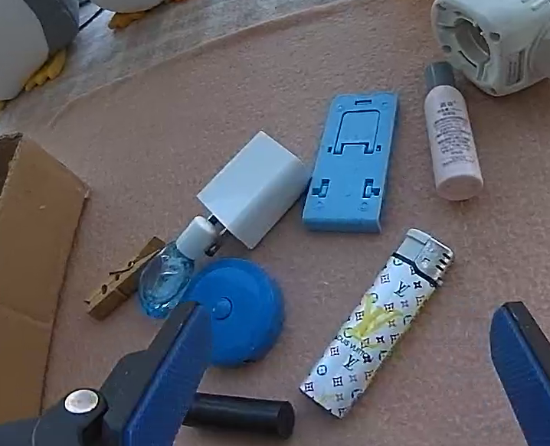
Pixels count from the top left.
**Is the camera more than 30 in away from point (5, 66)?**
No.

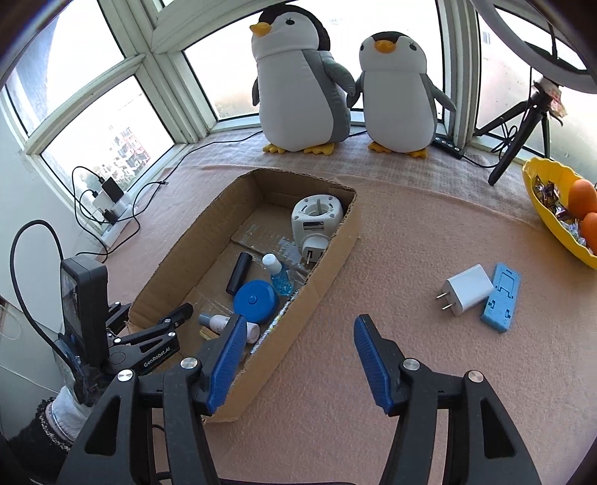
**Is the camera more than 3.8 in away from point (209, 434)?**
Yes.

